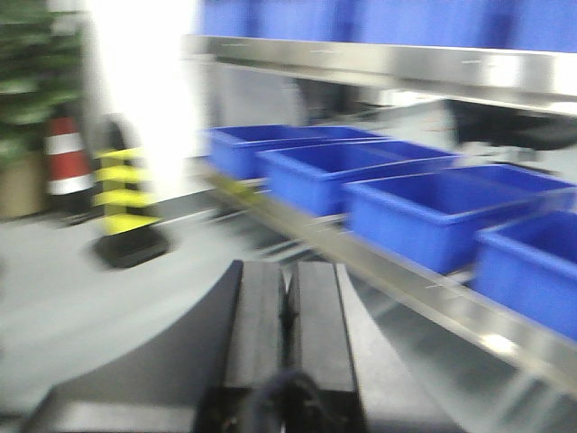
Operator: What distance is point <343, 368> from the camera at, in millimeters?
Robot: Around 82 millimeters.
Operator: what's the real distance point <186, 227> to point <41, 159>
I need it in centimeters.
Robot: Roughly 81.9 centimeters.
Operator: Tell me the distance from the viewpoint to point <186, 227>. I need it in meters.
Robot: Somewhere near 2.270 meters.
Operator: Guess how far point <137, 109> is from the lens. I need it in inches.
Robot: It's about 87.6 inches away.
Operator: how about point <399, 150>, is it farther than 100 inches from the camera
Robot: no
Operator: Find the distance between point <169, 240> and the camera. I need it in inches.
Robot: Roughly 81.8 inches from the viewpoint.
